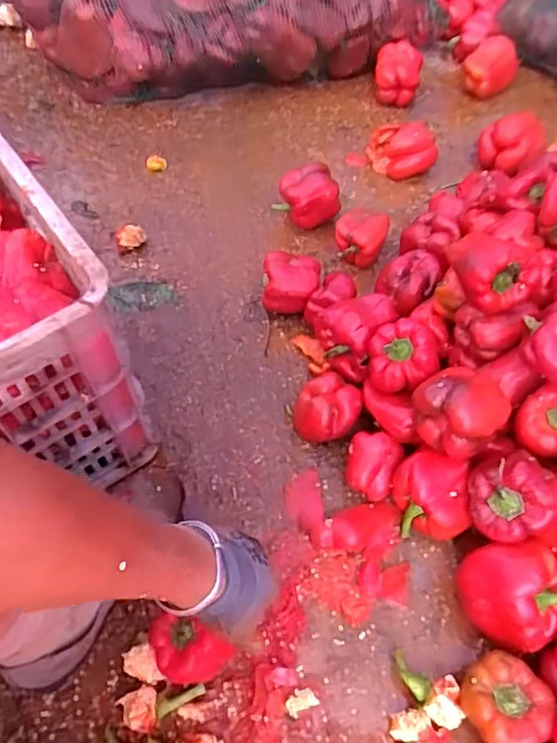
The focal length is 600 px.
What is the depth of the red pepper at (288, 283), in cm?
83.0
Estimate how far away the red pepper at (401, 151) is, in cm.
100.7
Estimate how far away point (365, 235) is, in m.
0.853
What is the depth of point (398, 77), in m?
1.075
